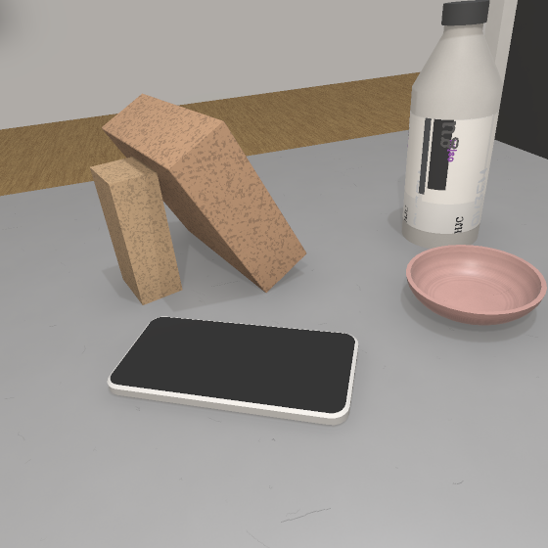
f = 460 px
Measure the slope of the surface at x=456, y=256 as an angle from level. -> about 62°
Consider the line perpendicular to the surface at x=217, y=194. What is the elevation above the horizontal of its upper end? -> about 0°
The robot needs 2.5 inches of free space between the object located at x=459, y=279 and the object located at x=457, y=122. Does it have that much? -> no
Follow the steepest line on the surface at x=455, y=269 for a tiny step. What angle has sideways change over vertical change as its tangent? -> about 50°
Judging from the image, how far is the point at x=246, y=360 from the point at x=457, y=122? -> about 8.8 inches
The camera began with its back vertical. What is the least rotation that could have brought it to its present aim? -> about 32°
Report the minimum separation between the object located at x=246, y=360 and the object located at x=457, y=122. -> about 5.5 inches
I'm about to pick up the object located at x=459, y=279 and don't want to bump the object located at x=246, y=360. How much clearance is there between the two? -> about 2.0 inches
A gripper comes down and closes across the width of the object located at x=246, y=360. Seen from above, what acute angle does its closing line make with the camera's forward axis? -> about 14°
